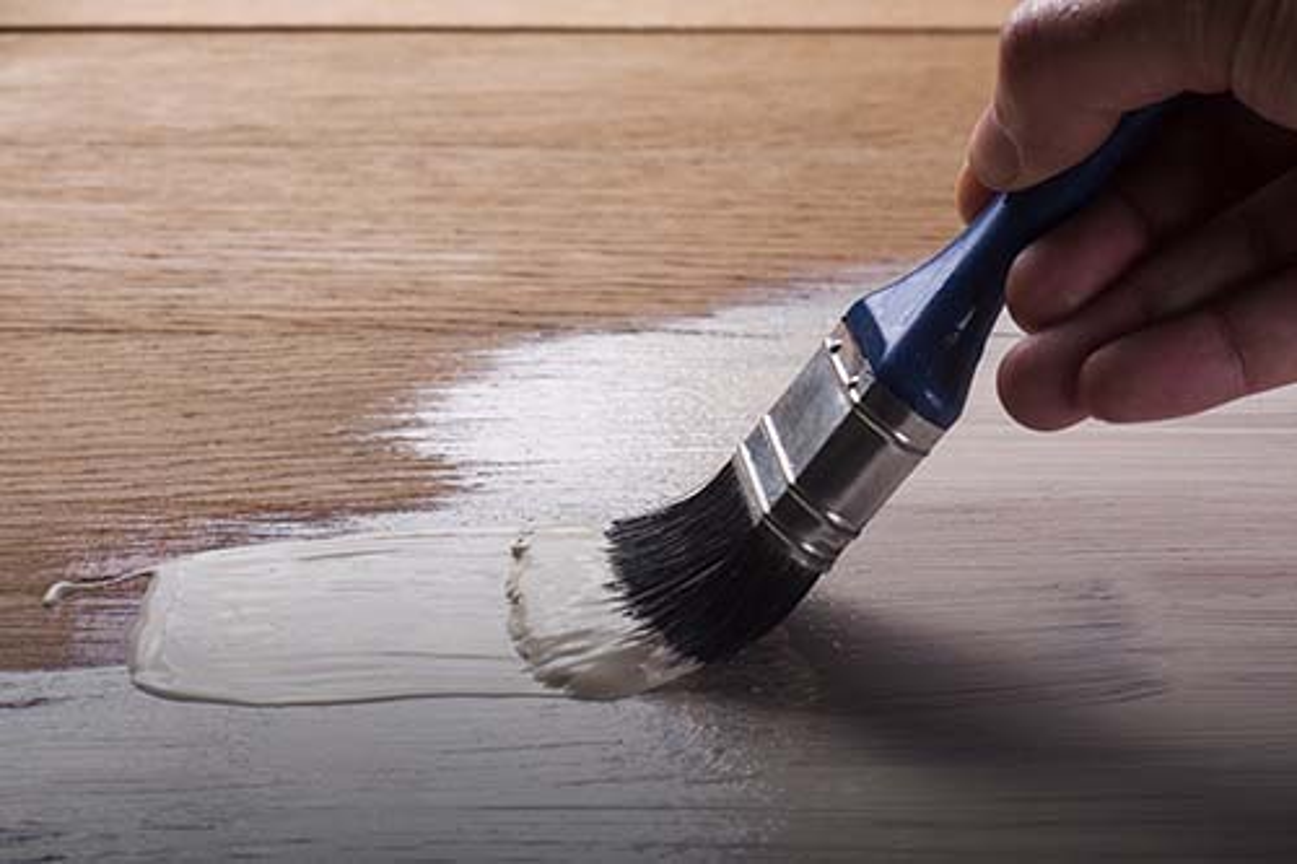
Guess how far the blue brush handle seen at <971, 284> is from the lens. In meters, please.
It's 0.604 meters away.

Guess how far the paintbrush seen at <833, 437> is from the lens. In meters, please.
It's 0.599 meters away.

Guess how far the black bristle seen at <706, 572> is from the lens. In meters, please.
It's 0.615 meters away.

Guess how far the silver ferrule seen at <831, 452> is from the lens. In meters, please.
It's 0.599 meters away.

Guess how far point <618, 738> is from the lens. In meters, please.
It's 0.598 meters away.

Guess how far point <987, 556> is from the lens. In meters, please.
It's 0.652 meters away.

